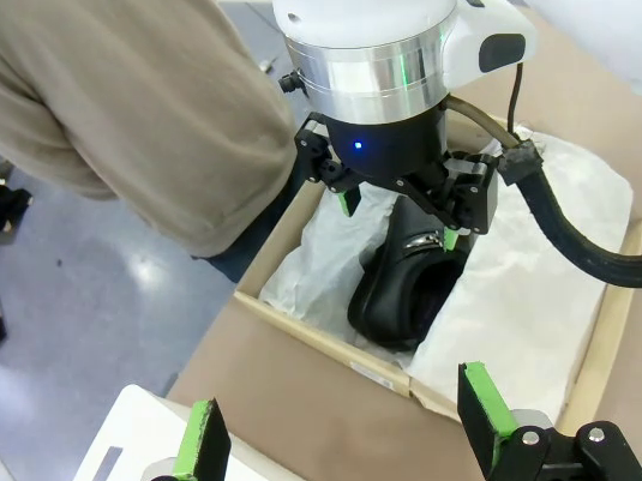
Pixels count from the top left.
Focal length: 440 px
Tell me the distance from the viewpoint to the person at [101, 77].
43.0 cm.
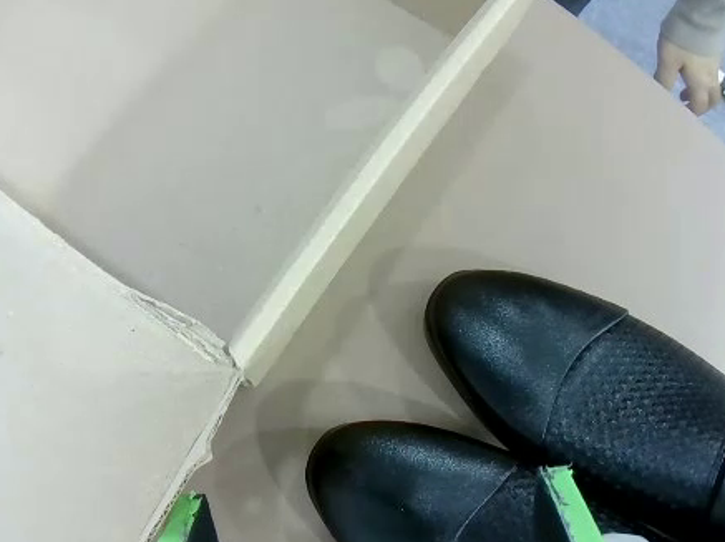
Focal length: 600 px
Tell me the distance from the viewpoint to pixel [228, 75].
28.8 cm.
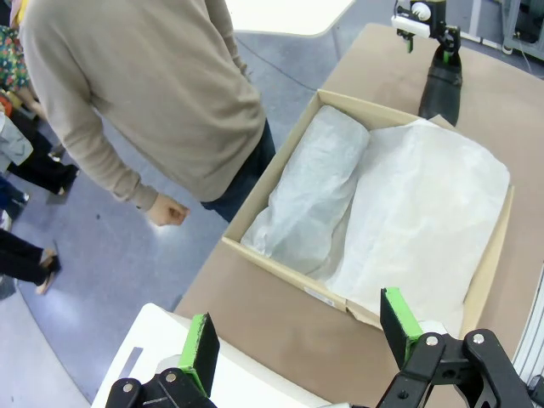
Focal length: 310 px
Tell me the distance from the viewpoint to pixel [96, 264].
191.7 cm.
